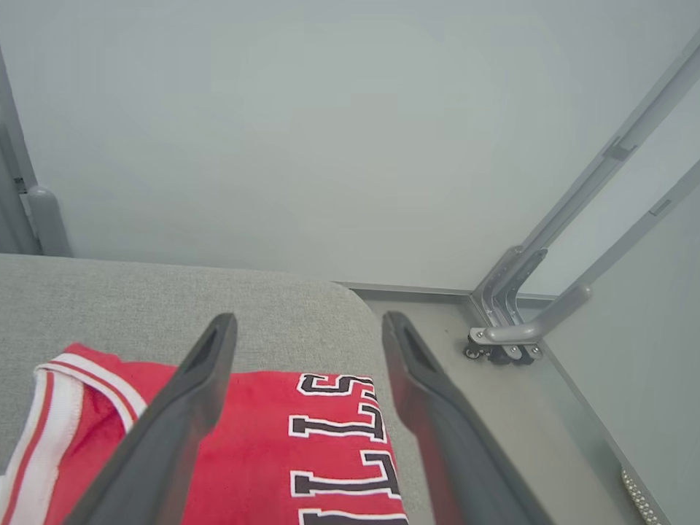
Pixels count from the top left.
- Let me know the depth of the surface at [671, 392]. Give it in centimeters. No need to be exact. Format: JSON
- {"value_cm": 63}
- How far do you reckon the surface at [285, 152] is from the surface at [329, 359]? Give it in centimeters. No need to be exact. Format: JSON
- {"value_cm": 35}
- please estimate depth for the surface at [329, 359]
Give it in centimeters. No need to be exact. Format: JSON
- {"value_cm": 31}
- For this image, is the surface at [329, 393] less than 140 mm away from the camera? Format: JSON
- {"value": false}
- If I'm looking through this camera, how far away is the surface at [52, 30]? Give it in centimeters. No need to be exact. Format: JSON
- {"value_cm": 36}
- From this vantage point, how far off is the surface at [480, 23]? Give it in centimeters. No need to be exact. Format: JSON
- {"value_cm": 49}
